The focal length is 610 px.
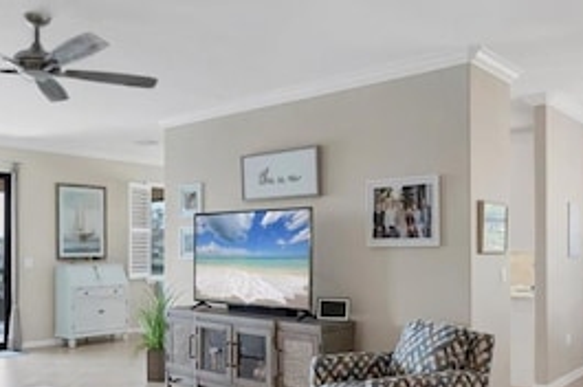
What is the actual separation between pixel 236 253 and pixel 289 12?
227cm

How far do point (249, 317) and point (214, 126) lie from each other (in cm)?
203

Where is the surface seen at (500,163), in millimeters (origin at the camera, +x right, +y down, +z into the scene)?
(1570, -208, 4557)

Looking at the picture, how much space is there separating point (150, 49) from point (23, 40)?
2.61 ft

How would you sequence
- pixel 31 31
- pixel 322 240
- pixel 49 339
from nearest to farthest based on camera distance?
pixel 31 31 < pixel 322 240 < pixel 49 339

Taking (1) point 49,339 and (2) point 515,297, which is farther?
(1) point 49,339

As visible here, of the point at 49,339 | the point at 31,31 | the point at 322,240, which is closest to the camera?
the point at 31,31

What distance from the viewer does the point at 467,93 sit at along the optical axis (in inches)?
165

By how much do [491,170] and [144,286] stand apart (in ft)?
19.3

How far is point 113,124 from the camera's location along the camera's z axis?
6.75m

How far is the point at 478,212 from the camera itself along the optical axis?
4208mm

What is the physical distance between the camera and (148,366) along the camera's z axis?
19.0 feet

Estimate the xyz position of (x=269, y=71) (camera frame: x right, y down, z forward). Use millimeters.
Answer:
(-165, -920, 4751)

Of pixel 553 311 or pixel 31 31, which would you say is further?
pixel 553 311

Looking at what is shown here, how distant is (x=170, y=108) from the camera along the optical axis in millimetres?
5981

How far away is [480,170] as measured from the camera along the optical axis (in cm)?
427

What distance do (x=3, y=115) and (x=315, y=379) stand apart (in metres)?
4.41

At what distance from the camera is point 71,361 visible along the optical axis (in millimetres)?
6751

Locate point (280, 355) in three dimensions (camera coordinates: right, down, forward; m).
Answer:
(-0.08, 1.24, 4.54)

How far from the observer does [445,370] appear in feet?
11.5

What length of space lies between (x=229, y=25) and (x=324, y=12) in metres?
0.60

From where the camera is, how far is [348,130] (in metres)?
4.86

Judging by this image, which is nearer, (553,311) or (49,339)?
(553,311)
